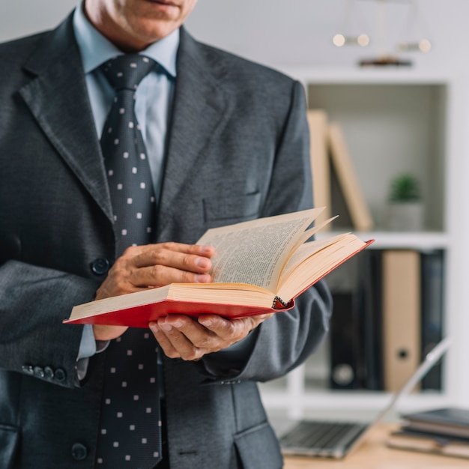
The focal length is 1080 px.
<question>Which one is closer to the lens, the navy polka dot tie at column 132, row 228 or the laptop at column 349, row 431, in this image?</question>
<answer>The navy polka dot tie</answer>
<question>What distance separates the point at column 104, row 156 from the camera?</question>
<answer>1.50 metres</answer>
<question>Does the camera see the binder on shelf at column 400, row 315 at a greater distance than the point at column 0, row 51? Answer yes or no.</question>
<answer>Yes</answer>
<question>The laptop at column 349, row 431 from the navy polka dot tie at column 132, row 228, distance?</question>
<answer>0.65 metres</answer>
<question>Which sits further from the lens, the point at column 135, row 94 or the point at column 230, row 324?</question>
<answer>The point at column 135, row 94</answer>
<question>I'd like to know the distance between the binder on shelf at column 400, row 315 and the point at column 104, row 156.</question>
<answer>1.08 metres</answer>
